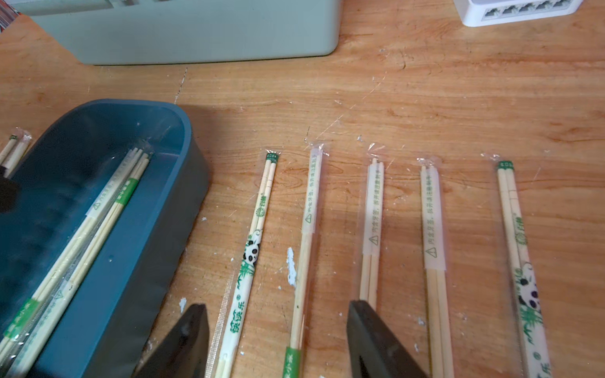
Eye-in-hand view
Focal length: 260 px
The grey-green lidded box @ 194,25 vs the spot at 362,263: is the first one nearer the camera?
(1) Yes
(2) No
2

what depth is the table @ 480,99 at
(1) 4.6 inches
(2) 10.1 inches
2

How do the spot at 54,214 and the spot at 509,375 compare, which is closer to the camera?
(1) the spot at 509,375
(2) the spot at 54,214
1

